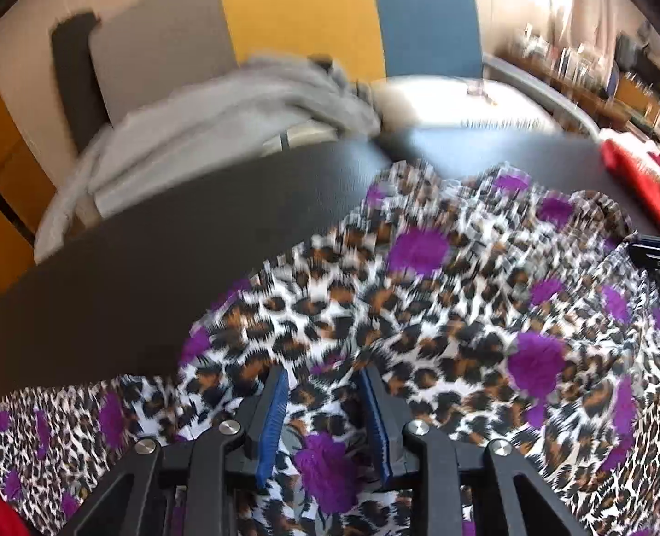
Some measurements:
| the surface at (381, 369) depth | 0.12 meters |
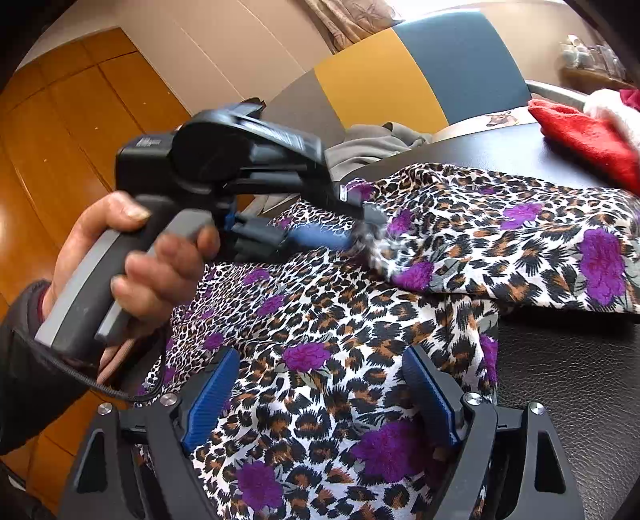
| the surface at (227, 95) depth | 1.12 meters |
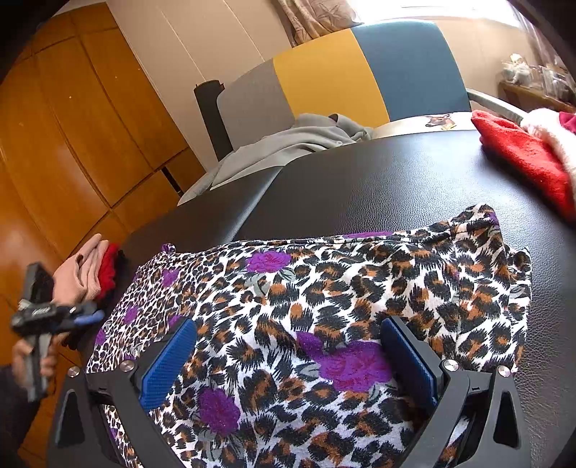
| the surface at (99, 224) depth | 0.80 meters |
